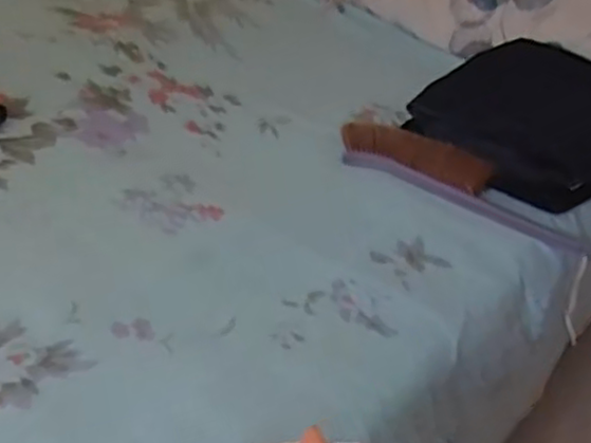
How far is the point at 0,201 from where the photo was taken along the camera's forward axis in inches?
34.99

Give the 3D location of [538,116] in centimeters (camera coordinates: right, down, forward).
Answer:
(32.4, -13.9, 99.4)

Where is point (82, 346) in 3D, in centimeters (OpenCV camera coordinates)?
(-19.9, 11.7, 71.9)

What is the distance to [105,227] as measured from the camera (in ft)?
2.837

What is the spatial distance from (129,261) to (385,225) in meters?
0.298

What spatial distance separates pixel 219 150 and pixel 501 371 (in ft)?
1.543

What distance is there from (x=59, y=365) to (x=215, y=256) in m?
0.205

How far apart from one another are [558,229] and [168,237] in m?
0.474

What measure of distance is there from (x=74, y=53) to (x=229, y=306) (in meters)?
0.591

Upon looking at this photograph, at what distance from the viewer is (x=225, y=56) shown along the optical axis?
1.238m

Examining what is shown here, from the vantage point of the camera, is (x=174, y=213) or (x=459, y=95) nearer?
(x=174, y=213)

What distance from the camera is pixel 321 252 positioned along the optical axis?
0.852 metres

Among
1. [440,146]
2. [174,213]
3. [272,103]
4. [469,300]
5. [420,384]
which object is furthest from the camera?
[272,103]

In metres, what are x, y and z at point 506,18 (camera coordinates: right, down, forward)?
(0.355, -0.341, 1.257)

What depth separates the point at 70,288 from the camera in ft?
2.558

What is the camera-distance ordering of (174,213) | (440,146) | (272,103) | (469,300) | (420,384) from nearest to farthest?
1. (420,384)
2. (469,300)
3. (174,213)
4. (440,146)
5. (272,103)

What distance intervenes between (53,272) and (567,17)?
89.0 cm

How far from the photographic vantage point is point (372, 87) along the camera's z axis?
3.924 ft

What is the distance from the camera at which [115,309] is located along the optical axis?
2.494 feet

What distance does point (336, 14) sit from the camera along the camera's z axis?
1.412 metres

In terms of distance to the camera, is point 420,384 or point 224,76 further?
point 224,76

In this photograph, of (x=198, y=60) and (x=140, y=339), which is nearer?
(x=140, y=339)

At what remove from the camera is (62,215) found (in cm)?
87.8
